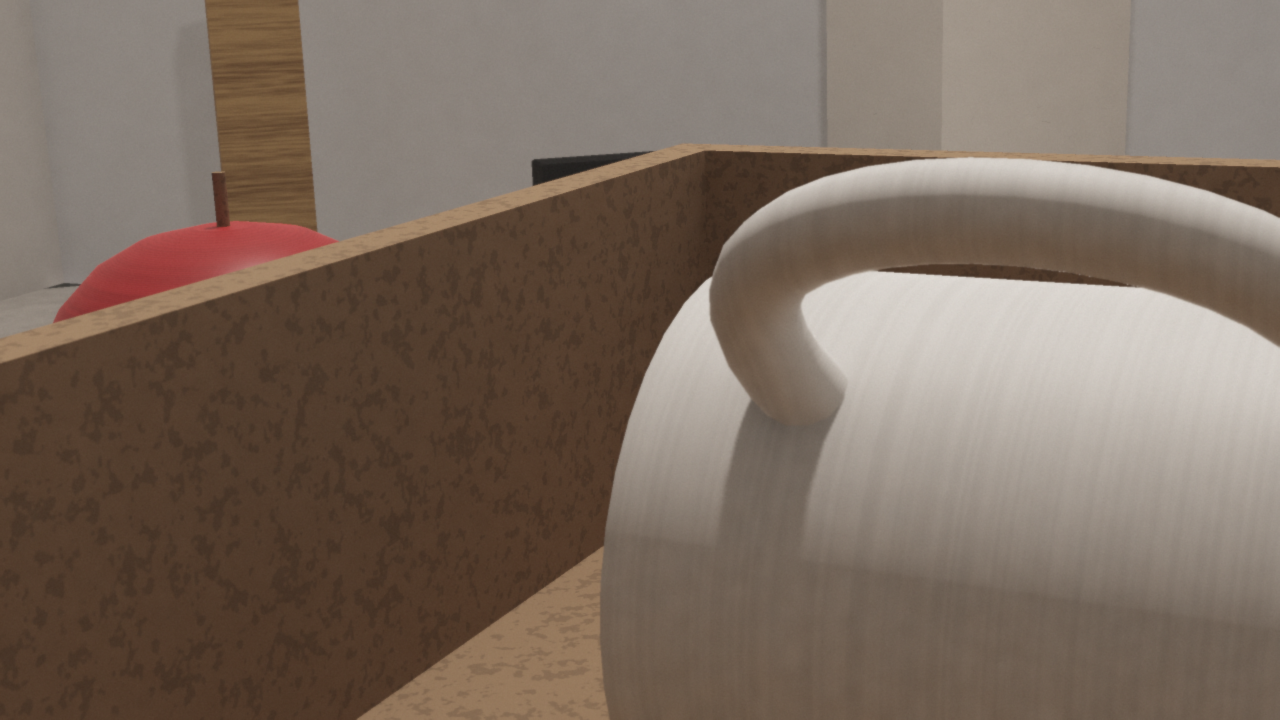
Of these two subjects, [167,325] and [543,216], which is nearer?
[167,325]

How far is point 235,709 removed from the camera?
0.763ft

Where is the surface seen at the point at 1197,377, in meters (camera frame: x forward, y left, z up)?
(0.174, -0.059, -0.002)

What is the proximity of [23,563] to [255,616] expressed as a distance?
1.76 inches

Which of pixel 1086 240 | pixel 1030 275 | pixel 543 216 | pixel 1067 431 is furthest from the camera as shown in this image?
pixel 1030 275

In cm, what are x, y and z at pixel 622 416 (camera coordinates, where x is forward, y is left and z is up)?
(33.2, 0.4, -1.1)

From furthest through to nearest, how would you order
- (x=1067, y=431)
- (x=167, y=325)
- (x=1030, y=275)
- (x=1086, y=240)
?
1. (x=1030, y=275)
2. (x=167, y=325)
3. (x=1067, y=431)
4. (x=1086, y=240)

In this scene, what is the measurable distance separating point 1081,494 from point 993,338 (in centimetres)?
2.4

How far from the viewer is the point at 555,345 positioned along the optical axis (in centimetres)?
30.5

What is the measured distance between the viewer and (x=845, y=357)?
190 millimetres

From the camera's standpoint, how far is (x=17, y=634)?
0.20 m

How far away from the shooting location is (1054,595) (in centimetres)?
16.9

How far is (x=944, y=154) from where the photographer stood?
33.6cm

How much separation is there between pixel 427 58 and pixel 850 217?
3.84 meters

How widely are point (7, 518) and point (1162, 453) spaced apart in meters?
0.13

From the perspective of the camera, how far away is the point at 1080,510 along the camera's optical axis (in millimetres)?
170

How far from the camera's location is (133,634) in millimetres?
213

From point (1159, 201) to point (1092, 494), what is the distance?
37 mm

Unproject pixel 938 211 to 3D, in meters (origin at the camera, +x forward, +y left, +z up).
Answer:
(0.151, -0.027, 0.014)

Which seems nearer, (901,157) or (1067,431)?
(1067,431)

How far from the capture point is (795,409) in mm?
184

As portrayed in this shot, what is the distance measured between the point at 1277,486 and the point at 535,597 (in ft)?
0.55
